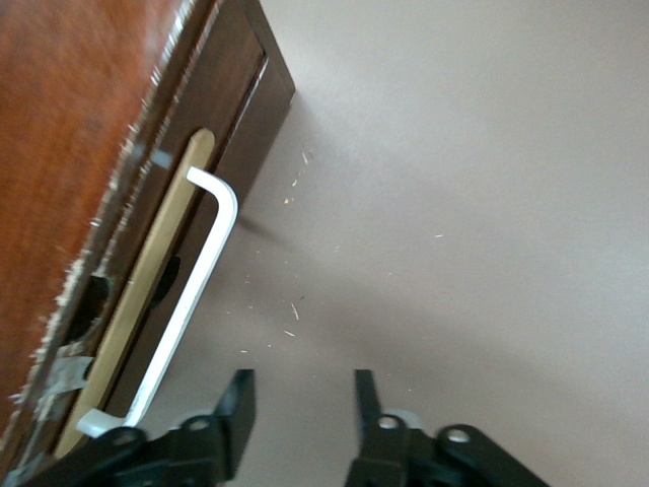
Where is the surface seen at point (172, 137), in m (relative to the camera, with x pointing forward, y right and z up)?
(0.173, -0.068, 0.049)

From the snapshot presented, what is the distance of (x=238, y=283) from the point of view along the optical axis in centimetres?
37.7

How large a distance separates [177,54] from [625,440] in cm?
49.3

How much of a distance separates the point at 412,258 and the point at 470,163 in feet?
0.329

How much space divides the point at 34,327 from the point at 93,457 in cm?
9.0

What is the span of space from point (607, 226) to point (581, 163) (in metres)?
0.063

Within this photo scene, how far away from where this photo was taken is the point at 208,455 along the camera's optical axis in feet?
0.331

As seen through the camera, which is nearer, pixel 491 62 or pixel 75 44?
pixel 75 44

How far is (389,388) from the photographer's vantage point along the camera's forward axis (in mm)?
384

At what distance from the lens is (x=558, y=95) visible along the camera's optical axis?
1.136ft

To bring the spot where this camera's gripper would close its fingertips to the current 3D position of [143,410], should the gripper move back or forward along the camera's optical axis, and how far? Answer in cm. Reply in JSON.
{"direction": "forward", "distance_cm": 5.3}

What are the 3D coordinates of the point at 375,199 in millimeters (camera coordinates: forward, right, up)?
(362, 44, 45)

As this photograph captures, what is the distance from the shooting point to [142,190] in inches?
6.69

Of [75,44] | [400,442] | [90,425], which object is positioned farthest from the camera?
[90,425]

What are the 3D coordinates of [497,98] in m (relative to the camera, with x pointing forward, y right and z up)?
(0.348, 0.151, 0.133)

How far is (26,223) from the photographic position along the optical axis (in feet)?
0.523

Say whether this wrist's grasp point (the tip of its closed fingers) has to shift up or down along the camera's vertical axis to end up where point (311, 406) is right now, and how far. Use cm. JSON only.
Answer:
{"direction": "down", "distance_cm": 9.5}

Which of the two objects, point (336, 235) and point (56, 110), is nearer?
point (56, 110)

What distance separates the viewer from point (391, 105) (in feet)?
1.155

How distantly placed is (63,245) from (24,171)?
33 millimetres

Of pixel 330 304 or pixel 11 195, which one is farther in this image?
pixel 330 304

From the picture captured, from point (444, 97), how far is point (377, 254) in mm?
152

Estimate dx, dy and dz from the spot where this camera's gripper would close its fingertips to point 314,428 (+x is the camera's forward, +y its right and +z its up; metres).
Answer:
(0.227, -0.002, -0.119)

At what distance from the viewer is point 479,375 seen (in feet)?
1.243

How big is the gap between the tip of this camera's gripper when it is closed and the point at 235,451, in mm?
39

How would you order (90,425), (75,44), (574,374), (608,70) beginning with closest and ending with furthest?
(75,44), (90,425), (608,70), (574,374)

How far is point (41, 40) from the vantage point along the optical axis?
0.151 meters
